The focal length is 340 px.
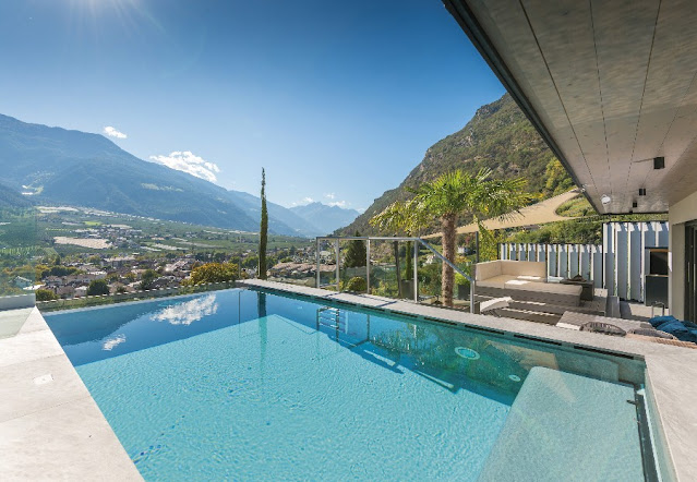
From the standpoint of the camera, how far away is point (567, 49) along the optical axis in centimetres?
145

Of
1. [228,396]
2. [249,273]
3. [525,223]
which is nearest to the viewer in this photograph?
[228,396]

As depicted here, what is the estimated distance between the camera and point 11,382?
2506mm

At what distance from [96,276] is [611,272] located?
559 inches

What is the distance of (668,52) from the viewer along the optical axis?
1.47 meters

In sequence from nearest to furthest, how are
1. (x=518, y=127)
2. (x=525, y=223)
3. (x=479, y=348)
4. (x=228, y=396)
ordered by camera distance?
(x=228, y=396) → (x=479, y=348) → (x=525, y=223) → (x=518, y=127)

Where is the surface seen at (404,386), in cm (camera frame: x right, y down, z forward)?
(55, 144, 332)

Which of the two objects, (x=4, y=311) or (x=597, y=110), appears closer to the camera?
(x=597, y=110)

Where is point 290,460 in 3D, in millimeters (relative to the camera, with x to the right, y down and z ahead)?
(-400, 1520, 2316)

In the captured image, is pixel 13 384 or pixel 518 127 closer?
pixel 13 384

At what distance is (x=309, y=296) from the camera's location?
6.54m

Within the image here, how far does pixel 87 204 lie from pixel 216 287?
229 ft

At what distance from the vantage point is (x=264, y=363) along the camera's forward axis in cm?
390

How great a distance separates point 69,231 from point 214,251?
8390mm

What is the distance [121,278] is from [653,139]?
33.8ft

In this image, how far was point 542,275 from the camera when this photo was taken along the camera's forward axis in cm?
891

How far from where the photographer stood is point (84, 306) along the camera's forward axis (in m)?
6.00

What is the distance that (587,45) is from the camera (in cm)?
141

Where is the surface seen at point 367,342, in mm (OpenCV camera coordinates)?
(247, 1359, 4465)

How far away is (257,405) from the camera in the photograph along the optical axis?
9.91ft

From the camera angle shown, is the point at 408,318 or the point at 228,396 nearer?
the point at 228,396

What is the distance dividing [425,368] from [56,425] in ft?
10.1

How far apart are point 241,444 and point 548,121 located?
3.18m
